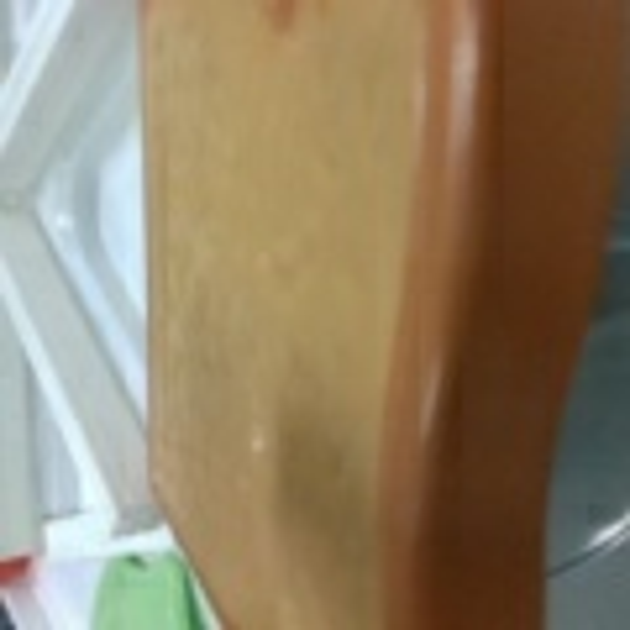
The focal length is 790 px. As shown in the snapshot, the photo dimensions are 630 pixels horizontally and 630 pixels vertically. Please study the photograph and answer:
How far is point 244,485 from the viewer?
8.8 centimetres

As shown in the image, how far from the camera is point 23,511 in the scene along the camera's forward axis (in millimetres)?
199

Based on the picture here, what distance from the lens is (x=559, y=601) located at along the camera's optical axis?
198mm

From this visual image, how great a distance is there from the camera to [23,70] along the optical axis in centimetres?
13.6

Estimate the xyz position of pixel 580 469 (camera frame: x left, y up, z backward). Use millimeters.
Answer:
(-54, -29, -179)

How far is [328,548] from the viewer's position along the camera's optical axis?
69mm

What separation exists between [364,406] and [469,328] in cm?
1.3

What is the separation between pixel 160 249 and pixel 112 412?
41 millimetres

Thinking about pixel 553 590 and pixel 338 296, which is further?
pixel 553 590

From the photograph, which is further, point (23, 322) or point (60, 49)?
point (23, 322)

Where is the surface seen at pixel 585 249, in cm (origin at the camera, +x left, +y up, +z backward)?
(-1.6, 0.6, -5.3)

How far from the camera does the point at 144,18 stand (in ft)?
0.36

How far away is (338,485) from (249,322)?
23mm

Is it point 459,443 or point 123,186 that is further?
point 123,186

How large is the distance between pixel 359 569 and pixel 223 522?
0.04 m

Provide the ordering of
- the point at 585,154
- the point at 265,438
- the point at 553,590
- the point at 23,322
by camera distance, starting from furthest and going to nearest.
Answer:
the point at 553,590
the point at 23,322
the point at 265,438
the point at 585,154

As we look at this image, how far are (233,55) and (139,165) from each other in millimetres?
72

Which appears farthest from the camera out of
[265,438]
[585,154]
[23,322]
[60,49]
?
[23,322]

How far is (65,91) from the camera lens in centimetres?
13.8

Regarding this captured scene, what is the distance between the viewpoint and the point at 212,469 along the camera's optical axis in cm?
9.8

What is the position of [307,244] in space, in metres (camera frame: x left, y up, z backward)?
(0.003, 0.008, -0.068)

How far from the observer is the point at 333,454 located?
0.219 ft
